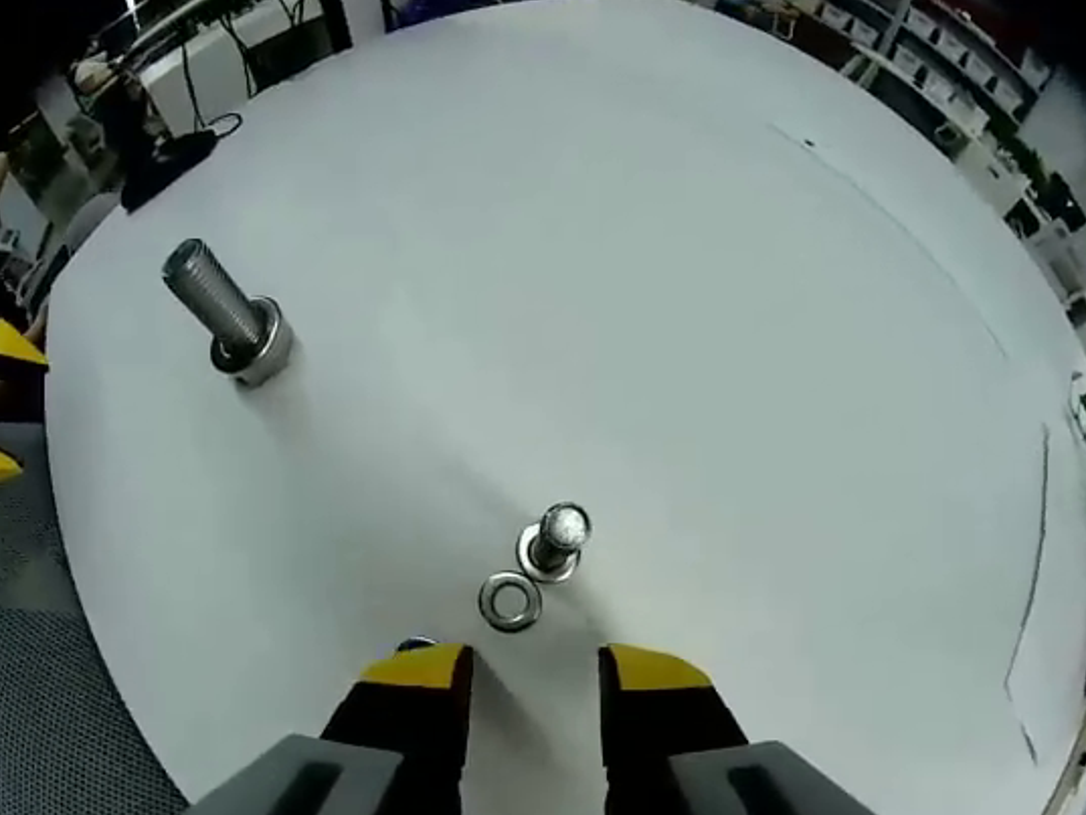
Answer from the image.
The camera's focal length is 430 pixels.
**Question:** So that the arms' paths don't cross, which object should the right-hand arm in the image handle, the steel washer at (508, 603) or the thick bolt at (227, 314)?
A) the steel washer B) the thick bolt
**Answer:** A)

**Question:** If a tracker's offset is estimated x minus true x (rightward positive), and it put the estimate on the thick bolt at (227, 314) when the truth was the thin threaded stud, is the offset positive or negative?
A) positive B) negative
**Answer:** B)

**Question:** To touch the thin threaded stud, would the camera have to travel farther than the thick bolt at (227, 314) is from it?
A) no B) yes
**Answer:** A)

